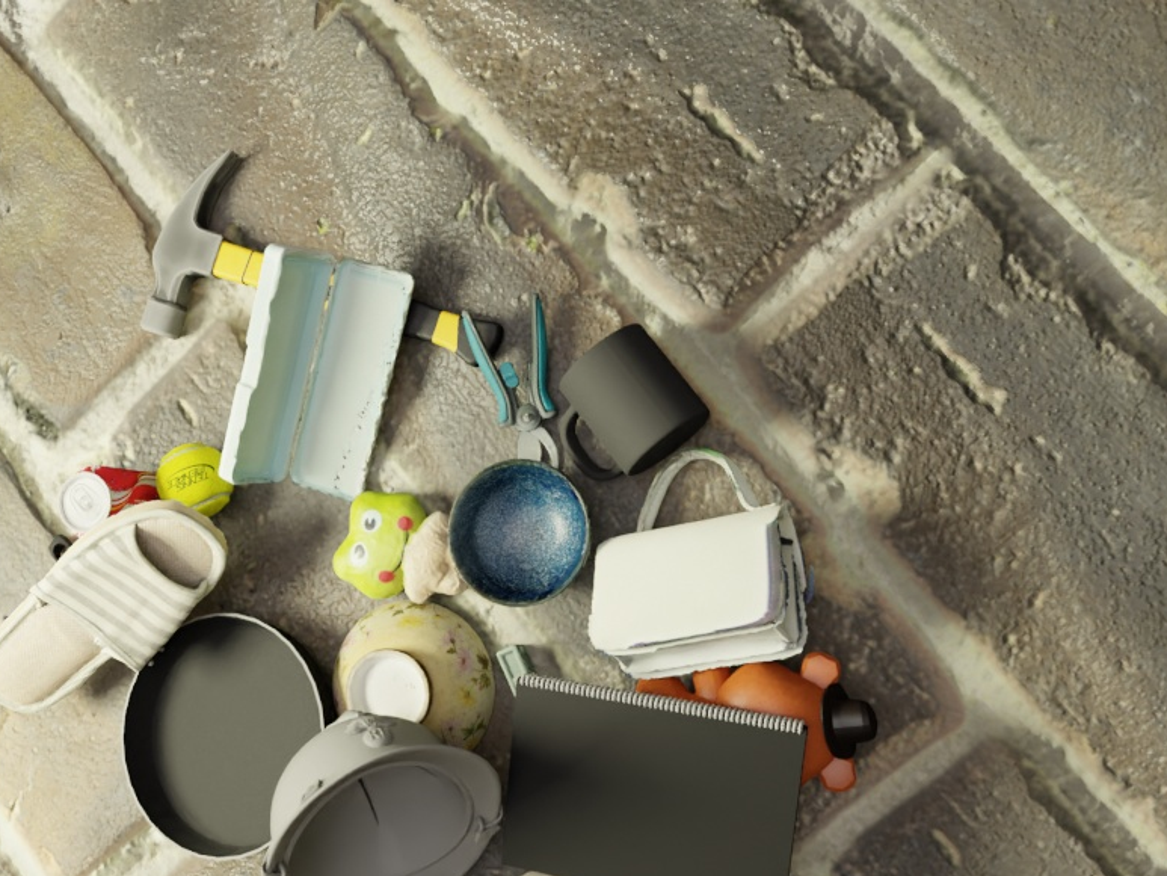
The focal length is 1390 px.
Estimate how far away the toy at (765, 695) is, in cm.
101.2
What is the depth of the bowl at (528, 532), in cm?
108.9
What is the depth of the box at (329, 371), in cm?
112.6
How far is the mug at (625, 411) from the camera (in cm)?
106.3
